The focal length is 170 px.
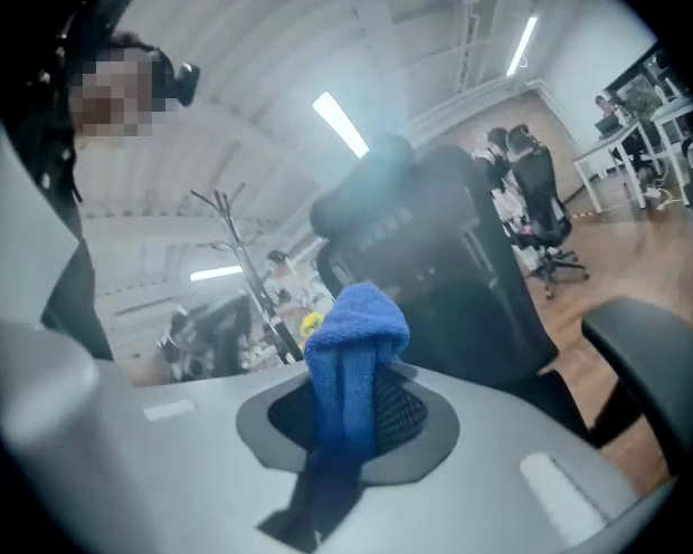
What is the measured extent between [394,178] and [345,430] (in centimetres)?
44.2

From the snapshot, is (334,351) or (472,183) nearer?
(334,351)

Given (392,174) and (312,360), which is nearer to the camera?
(312,360)

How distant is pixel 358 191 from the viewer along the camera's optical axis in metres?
0.421

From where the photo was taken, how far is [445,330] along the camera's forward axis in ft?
1.056

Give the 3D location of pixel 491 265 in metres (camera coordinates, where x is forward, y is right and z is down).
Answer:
(0.264, 0.279, -0.022)

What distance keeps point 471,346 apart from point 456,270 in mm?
168

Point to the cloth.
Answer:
(353, 326)

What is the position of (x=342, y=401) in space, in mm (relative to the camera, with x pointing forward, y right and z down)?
(81, -2, 69)

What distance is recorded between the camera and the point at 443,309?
322 mm

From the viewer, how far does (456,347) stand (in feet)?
1.022

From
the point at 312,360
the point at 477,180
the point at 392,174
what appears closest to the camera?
the point at 312,360

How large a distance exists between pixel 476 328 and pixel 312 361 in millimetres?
358

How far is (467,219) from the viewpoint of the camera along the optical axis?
10.95 inches

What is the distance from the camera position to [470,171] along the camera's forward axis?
258mm

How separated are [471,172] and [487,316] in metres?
0.293

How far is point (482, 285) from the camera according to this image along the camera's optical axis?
0.907ft

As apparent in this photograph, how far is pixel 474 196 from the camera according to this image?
10.36 inches
